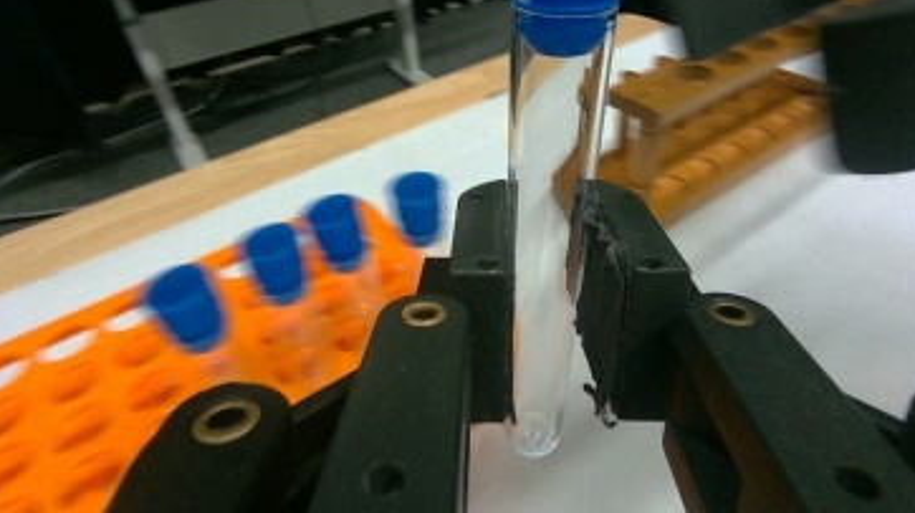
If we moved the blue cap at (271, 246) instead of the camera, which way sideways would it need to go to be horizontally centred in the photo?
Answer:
right
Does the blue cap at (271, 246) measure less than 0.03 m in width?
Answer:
yes
